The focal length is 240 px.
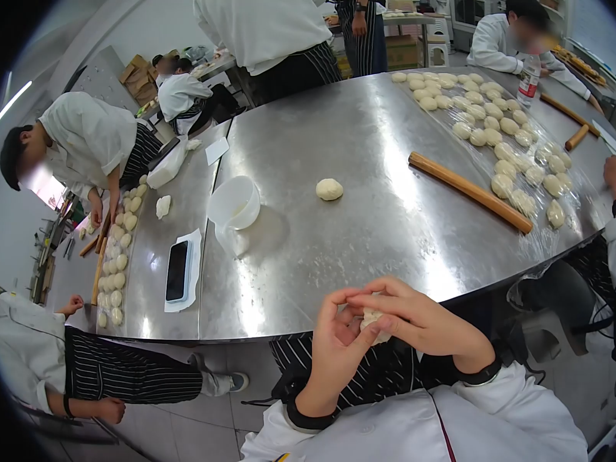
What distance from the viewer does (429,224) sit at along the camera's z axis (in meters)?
0.381

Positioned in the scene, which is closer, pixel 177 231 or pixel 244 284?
pixel 244 284

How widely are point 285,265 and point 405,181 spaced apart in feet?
0.948

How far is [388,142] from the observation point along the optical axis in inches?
19.92

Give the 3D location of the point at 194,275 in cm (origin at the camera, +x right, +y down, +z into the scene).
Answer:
(-25.9, 9.8, 48.3)

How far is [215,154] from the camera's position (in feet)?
2.314

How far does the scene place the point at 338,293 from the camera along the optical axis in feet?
0.847

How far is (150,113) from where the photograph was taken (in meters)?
1.894

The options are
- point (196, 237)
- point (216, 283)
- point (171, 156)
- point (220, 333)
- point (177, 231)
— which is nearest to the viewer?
point (220, 333)

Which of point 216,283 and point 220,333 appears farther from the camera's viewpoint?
point 216,283

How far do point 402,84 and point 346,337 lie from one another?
73.5 cm

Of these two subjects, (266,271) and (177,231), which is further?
(177,231)

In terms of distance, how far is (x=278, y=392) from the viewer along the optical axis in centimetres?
27.8

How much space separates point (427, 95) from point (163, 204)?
845 millimetres

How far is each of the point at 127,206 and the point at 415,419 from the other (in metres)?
1.052

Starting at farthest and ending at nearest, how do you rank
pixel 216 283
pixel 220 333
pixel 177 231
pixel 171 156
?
1. pixel 171 156
2. pixel 177 231
3. pixel 216 283
4. pixel 220 333

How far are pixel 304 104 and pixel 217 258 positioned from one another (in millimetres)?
567

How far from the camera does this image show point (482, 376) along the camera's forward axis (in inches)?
7.56

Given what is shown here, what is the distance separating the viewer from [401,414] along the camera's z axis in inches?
7.74

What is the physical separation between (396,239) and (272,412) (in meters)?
0.342

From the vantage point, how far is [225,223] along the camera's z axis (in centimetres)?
44.0

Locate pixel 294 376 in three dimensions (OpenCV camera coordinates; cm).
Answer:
(-2.2, 19.5, 27.3)

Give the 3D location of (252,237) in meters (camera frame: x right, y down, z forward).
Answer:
(-0.116, 0.013, 0.488)
